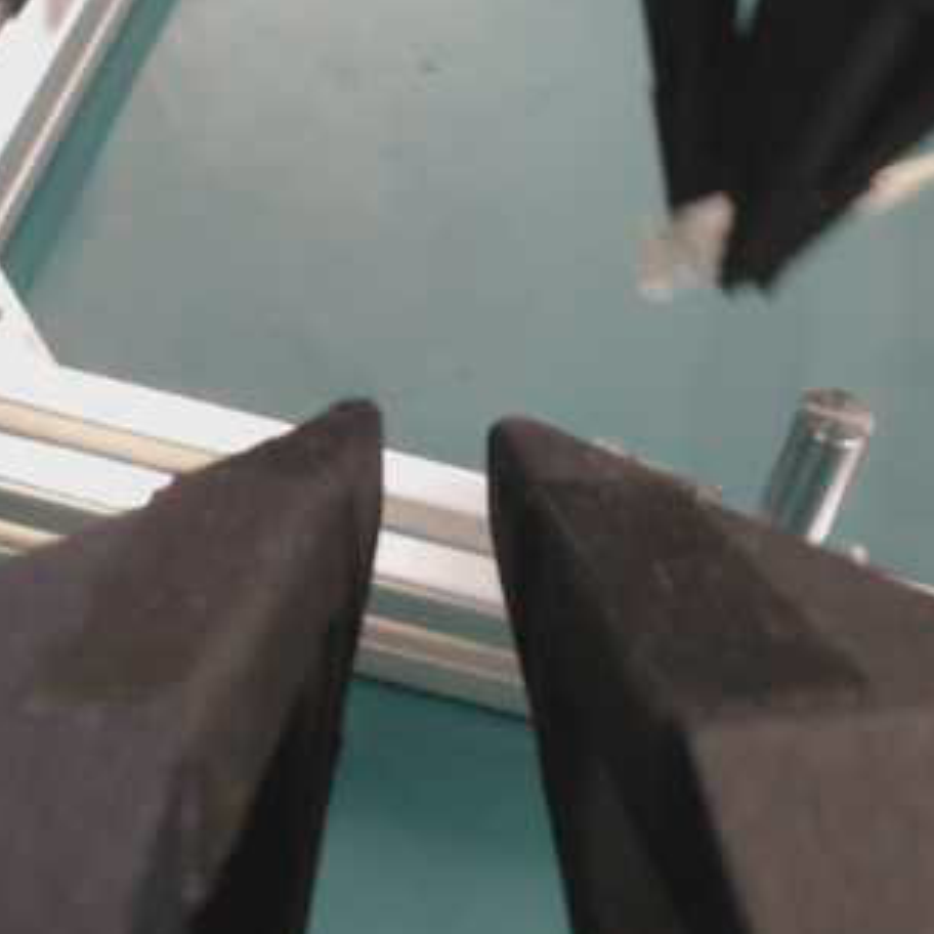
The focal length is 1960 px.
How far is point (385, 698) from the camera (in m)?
0.358
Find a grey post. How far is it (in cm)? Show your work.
Location: (812, 462)
Edge pixels: (783, 449), (854, 477)
Span in pixels = sqrt((854 - 783)**2 + (477 - 449)**2) = 76 px
True span ~ 1.2 cm
Depth = focal length * true span / span in pixels = 1960 * 1.2 / 76 = 30.9 cm
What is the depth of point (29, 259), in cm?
42.0
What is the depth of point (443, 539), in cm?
35.5
